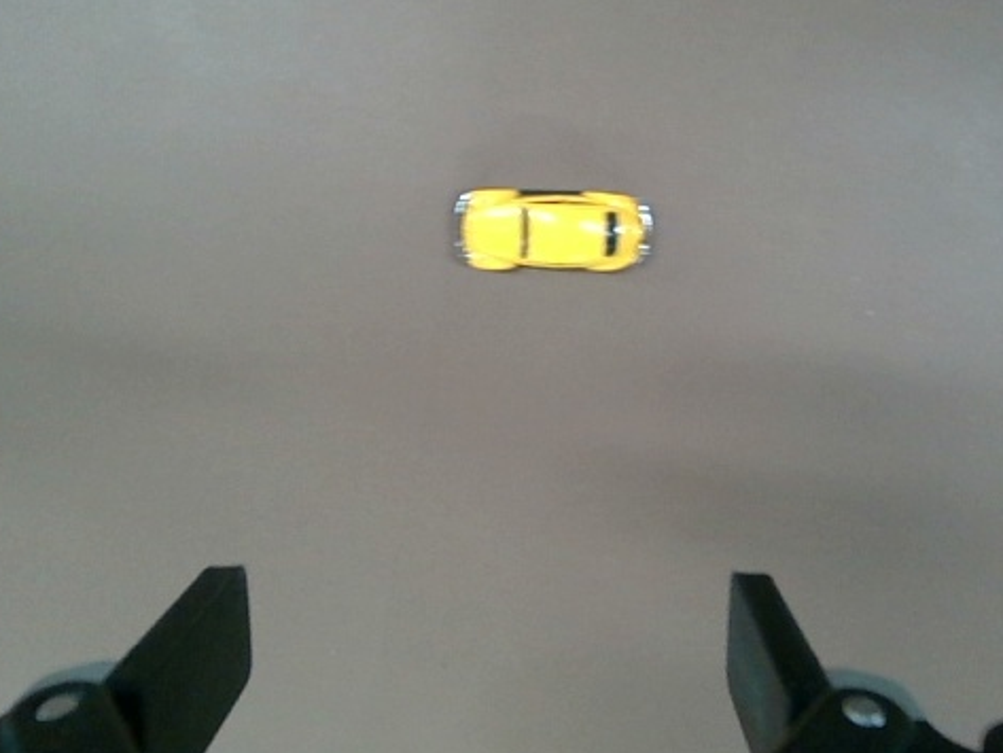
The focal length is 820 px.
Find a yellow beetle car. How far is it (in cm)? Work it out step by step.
Pixel: (560, 230)
Edges: (456, 230), (652, 230)
Apparent size = 652 - 456 = 196 px
True size: about 11.4 cm
Depth = focal length * true size / apparent size = 820 * 11.4 / 196 = 47.7 cm
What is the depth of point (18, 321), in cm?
50.5
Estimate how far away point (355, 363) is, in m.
0.509
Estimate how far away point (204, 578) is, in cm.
14.5
